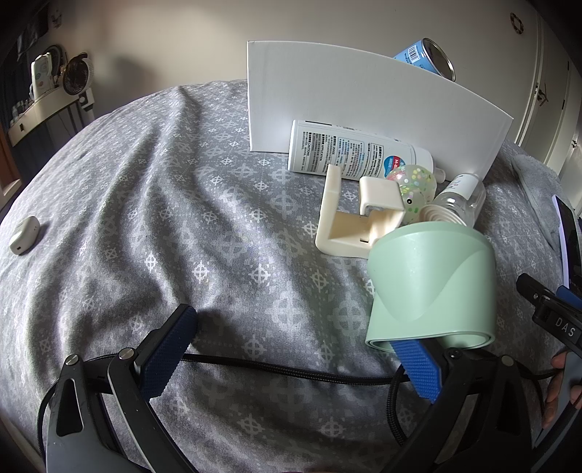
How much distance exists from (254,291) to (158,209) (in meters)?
0.10

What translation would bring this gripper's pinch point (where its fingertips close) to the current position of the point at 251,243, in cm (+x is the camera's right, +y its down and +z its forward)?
(-2.2, -3.2, 0.7)

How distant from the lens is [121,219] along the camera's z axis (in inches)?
5.55

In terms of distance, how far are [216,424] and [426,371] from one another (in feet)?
0.30

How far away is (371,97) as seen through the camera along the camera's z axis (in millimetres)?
155

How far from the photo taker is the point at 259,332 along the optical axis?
4.12 inches

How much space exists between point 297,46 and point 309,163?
10.1 centimetres

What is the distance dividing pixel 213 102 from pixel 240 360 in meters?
0.39

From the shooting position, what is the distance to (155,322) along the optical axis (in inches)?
3.99

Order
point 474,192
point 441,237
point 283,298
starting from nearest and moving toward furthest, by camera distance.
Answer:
point 441,237, point 283,298, point 474,192

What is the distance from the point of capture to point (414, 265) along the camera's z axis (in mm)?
79

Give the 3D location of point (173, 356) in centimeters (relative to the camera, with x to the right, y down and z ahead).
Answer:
(-4.8, 4.9, 7.6)

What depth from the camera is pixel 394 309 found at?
0.09 meters

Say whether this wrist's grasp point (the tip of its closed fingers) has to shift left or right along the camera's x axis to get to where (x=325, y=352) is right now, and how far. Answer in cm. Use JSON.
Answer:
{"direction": "right", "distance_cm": 1.9}

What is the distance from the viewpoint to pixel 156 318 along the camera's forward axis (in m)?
0.10

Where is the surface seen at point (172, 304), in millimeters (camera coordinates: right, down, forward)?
(-64, 36, 109)

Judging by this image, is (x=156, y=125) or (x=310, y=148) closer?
(x=310, y=148)

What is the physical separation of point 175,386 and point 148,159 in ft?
0.72

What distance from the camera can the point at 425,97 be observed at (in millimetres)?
142

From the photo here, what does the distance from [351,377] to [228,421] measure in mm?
62

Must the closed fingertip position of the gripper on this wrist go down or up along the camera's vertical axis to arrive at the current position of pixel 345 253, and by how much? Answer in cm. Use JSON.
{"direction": "up", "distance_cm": 2.6}

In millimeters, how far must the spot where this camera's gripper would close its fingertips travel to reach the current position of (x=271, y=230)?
44

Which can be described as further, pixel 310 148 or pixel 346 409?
pixel 310 148

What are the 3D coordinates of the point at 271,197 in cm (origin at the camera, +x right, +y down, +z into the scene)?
(-1.3, -3.1, 16.5)

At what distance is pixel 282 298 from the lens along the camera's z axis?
11.6 centimetres

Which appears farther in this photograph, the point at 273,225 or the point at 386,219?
the point at 273,225

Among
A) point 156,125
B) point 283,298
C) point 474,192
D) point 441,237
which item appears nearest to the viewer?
point 441,237
